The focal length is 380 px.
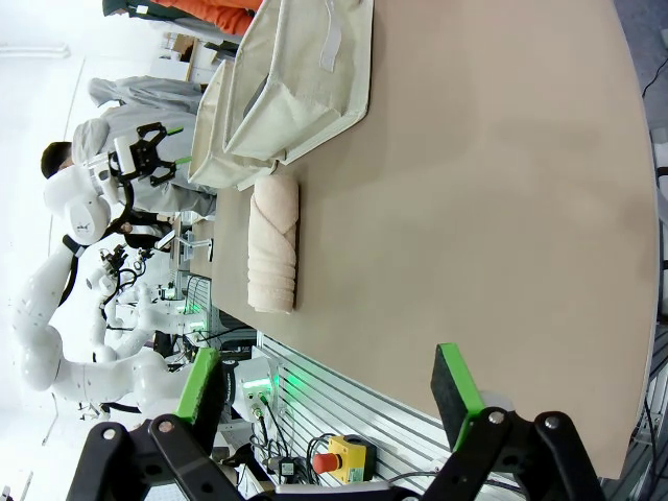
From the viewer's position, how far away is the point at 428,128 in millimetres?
347

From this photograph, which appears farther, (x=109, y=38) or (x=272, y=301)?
(x=109, y=38)

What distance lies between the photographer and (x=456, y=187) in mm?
313

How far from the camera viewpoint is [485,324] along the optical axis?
28.0cm

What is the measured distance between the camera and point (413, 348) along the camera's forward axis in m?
0.35

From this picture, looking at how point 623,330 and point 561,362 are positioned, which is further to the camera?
point 561,362

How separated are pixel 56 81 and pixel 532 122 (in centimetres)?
597.7

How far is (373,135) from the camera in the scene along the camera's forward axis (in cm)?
42.9

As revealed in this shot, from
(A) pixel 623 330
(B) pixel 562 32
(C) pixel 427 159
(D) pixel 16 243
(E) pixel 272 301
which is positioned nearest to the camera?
(A) pixel 623 330

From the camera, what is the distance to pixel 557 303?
225 mm

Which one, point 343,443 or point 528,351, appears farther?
point 343,443

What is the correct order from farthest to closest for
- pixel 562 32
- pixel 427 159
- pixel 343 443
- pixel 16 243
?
1. pixel 16 243
2. pixel 343 443
3. pixel 427 159
4. pixel 562 32

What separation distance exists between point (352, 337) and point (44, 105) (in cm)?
571.3

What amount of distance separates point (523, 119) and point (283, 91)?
259 millimetres

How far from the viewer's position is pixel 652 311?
0.16 metres

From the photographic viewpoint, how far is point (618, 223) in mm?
188

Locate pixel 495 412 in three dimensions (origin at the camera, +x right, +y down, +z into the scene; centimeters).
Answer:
(4.9, 4.7, 10.2)

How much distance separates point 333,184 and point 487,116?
257mm

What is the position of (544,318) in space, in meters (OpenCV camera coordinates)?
(0.145, 0.042, 0.234)

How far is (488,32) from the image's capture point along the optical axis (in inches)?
10.83

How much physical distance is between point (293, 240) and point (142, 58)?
5.48m

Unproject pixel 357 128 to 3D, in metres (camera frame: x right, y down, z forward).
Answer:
(0.028, -0.163, 0.460)

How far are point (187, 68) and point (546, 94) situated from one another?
14.672 feet
